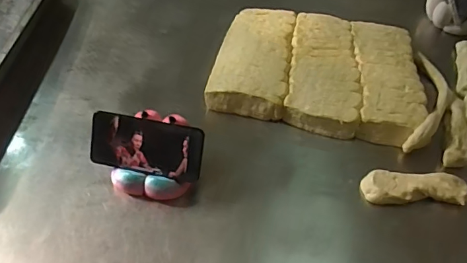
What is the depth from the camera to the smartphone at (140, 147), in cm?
60.9
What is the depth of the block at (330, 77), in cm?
79.4
